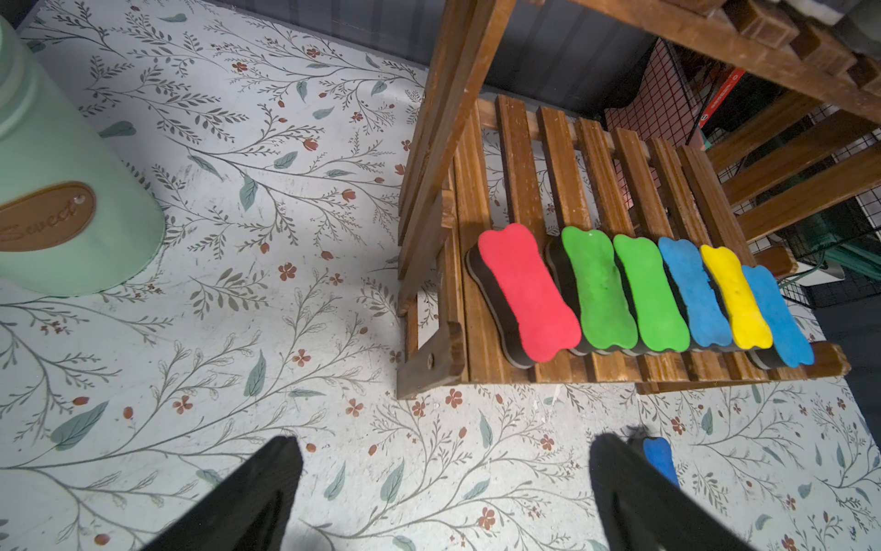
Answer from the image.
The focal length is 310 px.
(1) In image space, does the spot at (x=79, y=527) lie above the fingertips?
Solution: No.
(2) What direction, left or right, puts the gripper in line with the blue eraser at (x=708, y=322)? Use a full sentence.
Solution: The blue eraser at (x=708, y=322) is positioned to the gripper's right.
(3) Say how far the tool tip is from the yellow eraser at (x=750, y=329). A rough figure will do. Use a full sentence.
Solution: The gap between the jaw tips and the yellow eraser at (x=750, y=329) is about 22 cm.
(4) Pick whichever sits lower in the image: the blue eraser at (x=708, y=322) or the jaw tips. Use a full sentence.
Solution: In the image, the jaw tips appear lower than the blue eraser at (x=708, y=322).
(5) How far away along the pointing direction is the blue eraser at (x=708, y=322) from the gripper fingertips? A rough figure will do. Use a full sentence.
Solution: For the fingertips to be even with the blue eraser at (x=708, y=322), the arm must advance 9 cm.
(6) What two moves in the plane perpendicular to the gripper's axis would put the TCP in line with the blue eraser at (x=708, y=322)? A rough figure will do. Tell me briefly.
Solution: Go 16 cm right and 2 cm down.
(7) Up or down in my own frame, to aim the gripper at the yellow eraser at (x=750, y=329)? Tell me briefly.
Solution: Move down.
